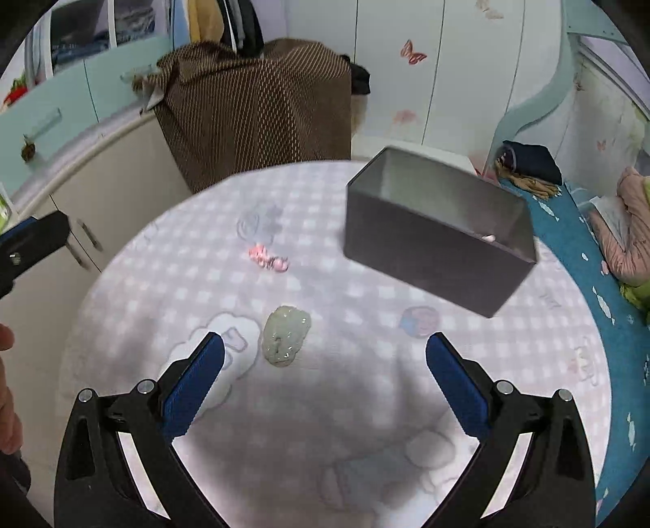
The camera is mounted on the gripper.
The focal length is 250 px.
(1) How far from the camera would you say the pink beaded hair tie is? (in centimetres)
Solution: about 21.4 cm
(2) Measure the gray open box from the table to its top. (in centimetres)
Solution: about 6.8 cm
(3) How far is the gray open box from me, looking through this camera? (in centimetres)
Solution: about 14.3 cm
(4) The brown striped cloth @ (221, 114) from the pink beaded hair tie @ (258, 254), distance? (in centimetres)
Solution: about 57.7 cm
